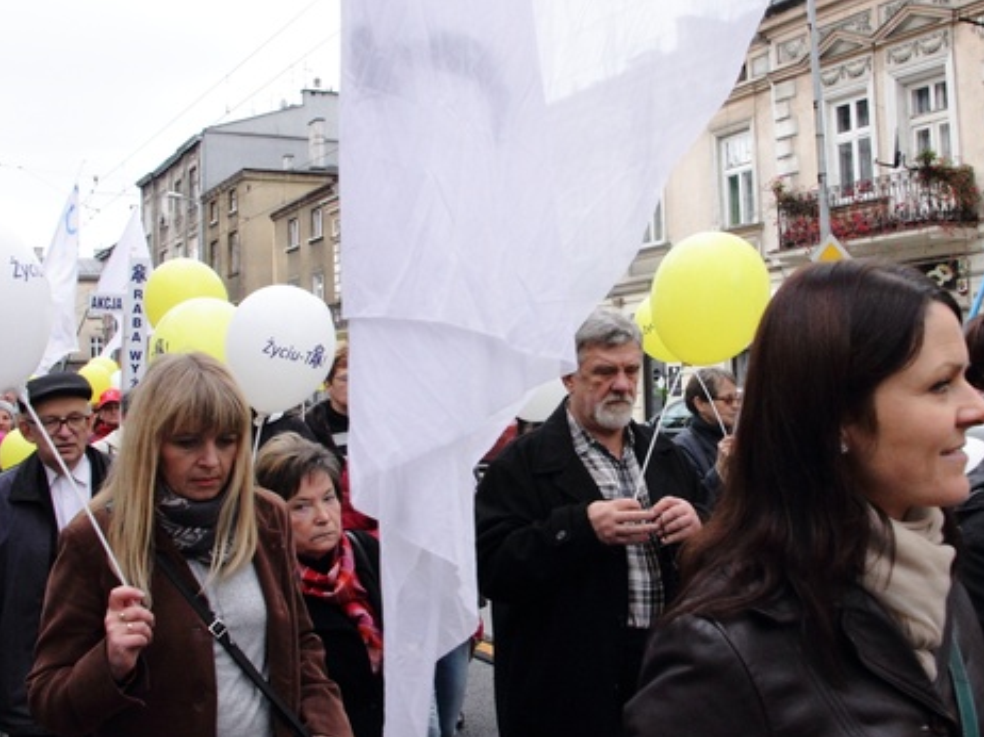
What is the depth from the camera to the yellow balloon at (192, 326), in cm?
490.6
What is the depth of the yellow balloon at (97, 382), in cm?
879.7
